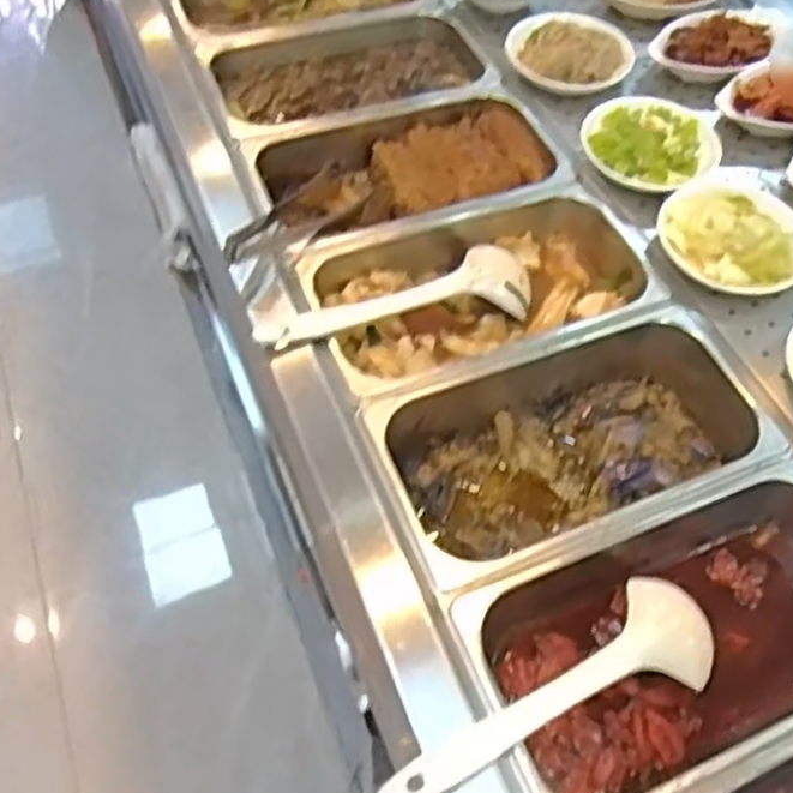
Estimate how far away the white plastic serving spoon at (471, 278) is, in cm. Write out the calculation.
Opposite edges: (254, 327), (531, 292)
True size across the line of sight ≈ 25.3 cm
Size in the image = √((531 − 254)² + (327 − 292)²) = 279 px
Focal length ≈ 890 px
Distance from the camera = focal length × true size ÷ size in the image = 890 × 25.3 ÷ 279 = 80.7 cm
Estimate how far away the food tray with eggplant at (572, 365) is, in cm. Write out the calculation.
Opposite edges: (396, 514), (746, 387)
True size across the line of sight ≈ 31.9 cm
Size in the image = √((746 − 396)² + (514 − 387)²) = 372 px
Distance from the camera = focal length × true size ÷ size in the image = 890 × 31.9 ÷ 372 = 76.3 cm
